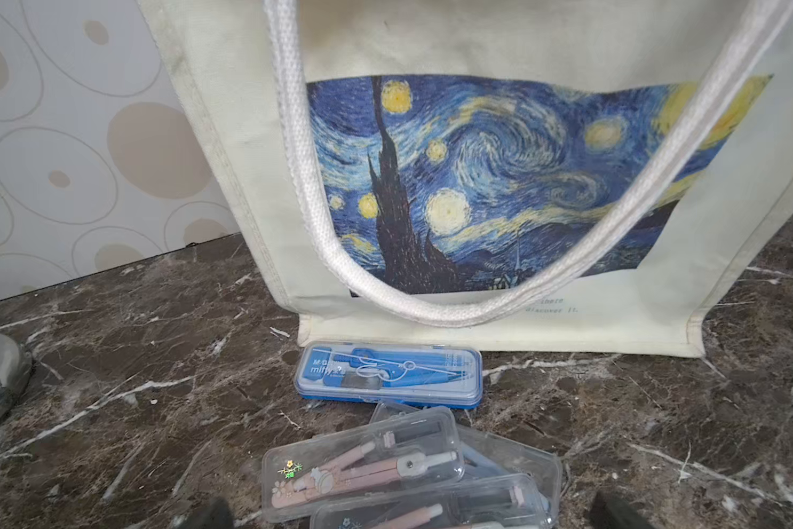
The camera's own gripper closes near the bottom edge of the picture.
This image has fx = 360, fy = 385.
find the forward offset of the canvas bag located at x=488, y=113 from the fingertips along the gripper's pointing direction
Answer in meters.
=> 0.164 m
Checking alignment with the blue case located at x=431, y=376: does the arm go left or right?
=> right
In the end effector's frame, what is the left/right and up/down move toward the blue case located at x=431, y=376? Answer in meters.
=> right 0.017 m, then down 0.088 m
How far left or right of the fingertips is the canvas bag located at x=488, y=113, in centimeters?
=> right 4.3 cm
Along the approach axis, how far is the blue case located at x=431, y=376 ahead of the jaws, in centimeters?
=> 18.0 cm
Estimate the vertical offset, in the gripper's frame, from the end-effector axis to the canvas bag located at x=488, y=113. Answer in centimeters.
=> up 9.1 cm
